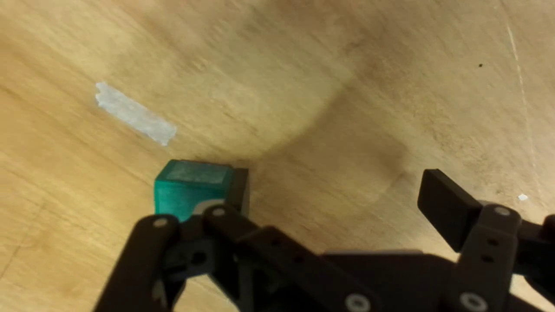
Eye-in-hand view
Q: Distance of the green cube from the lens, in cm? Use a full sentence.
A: The camera depth at the green cube is 14.3 centimeters.
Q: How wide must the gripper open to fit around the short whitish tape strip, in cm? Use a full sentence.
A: The true width of the short whitish tape strip is 1.3 centimeters.
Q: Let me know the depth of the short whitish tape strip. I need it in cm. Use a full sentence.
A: The camera is separated from the short whitish tape strip by 15.6 centimeters.
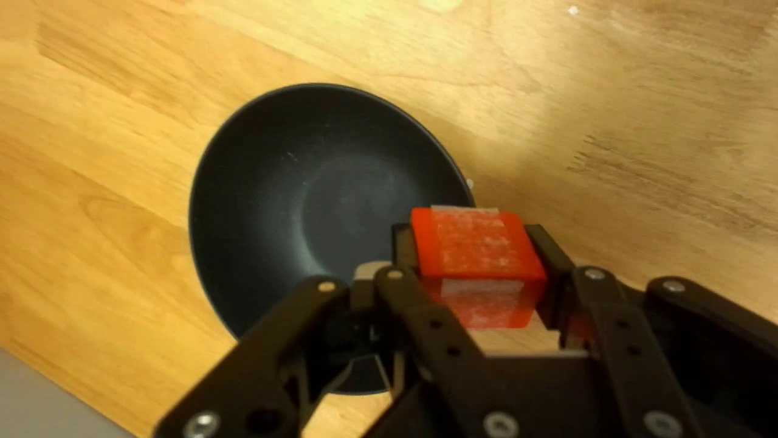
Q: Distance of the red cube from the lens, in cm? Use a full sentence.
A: The camera depth at the red cube is 15.1 centimeters.
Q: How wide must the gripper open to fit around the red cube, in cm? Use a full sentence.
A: The true width of the red cube is 4.1 centimeters.
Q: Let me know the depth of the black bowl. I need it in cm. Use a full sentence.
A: The camera is separated from the black bowl by 28.9 centimeters.
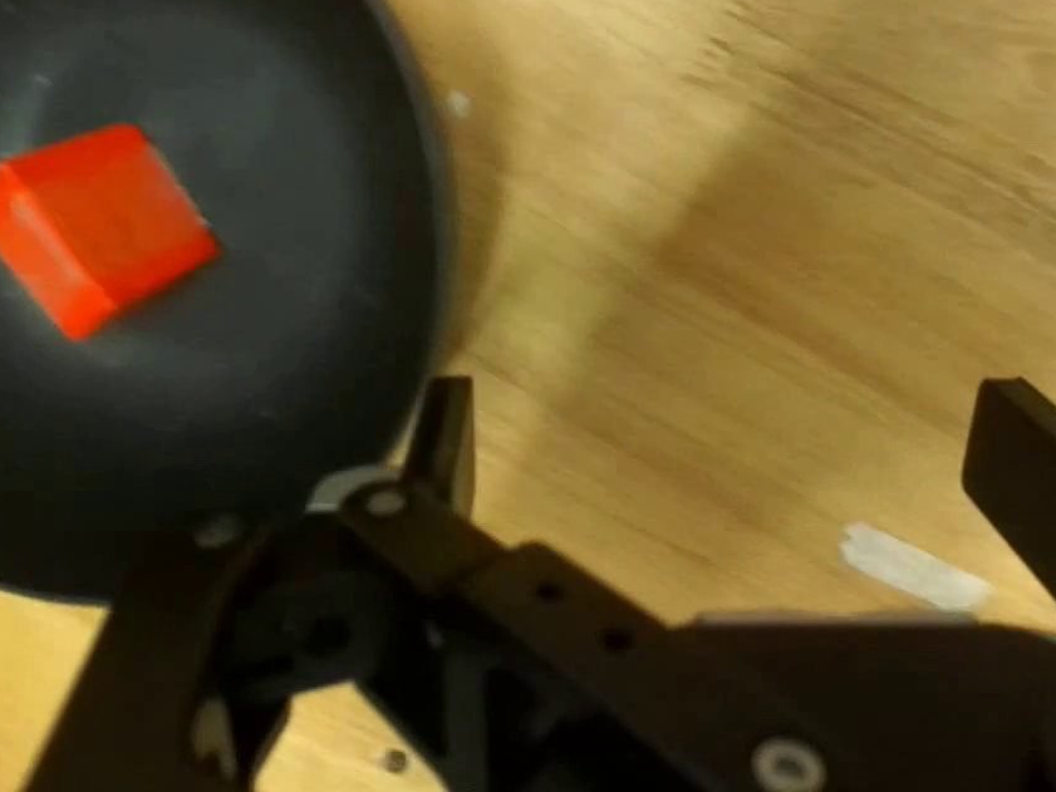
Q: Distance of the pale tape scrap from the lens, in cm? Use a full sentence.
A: The camera depth at the pale tape scrap is 25.0 centimeters.
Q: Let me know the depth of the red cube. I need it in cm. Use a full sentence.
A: The camera is separated from the red cube by 22.0 centimeters.
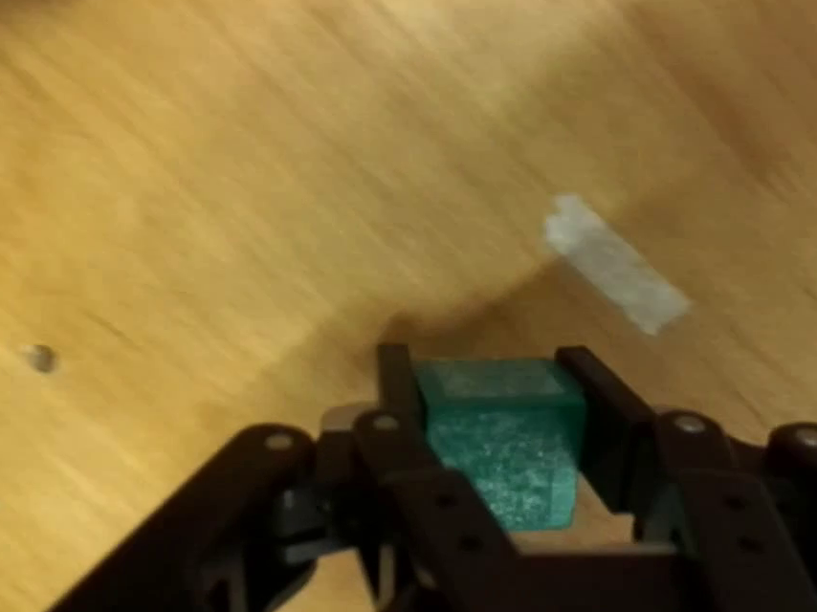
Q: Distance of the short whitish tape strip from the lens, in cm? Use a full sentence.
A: The camera depth at the short whitish tape strip is 17.6 centimeters.
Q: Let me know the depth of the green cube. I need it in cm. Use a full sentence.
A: The camera is separated from the green cube by 14.6 centimeters.
